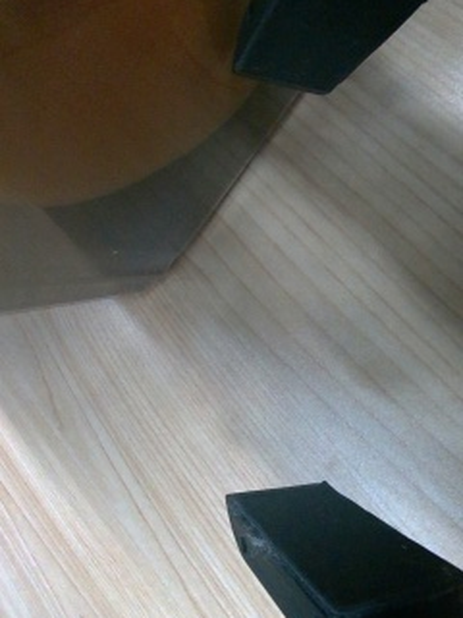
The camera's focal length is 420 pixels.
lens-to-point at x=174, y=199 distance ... 12.7 centimeters
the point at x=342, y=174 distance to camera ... 13.2 centimeters
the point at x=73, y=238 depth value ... 10.5 centimeters
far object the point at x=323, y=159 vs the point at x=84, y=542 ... the point at x=84, y=542
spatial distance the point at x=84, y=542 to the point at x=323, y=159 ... 18.5 centimeters
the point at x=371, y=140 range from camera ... 12.8 centimeters
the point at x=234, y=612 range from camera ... 15.2 centimeters
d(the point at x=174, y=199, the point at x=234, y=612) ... 15.0 centimeters
